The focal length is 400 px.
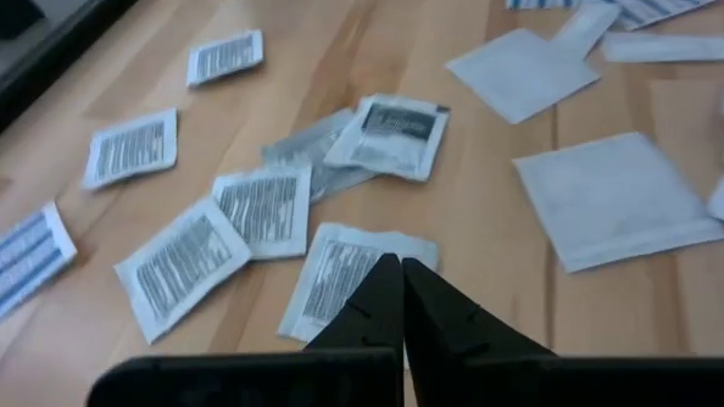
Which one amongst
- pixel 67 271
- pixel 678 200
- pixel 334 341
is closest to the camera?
pixel 334 341

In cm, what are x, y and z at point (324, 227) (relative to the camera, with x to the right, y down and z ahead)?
(-1.7, 1.1, 18.4)

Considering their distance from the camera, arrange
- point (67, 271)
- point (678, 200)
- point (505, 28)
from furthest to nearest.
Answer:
point (505, 28) > point (67, 271) > point (678, 200)

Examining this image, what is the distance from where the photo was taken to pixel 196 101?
261 millimetres

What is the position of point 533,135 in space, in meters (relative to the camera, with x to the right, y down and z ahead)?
(0.085, -0.034, 0.194)

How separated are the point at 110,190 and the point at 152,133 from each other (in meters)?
0.04

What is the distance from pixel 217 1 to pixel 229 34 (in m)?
0.06

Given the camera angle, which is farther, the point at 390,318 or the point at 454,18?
the point at 454,18

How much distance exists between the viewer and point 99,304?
0.18m

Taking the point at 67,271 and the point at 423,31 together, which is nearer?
the point at 67,271

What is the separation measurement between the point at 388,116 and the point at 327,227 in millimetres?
73

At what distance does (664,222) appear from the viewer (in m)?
0.16

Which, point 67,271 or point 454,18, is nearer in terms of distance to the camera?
point 67,271

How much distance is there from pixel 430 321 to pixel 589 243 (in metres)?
0.12

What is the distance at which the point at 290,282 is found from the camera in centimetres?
17.3

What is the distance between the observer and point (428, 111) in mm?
214

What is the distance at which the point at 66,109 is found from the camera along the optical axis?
0.927ft

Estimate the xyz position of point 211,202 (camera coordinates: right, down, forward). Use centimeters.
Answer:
(-7.7, 0.0, 20.2)

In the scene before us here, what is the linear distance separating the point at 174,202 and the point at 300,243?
0.265 ft

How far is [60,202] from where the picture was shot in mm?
228

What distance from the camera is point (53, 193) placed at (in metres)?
0.23

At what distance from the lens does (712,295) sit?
0.14 m

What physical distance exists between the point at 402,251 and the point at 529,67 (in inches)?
5.36
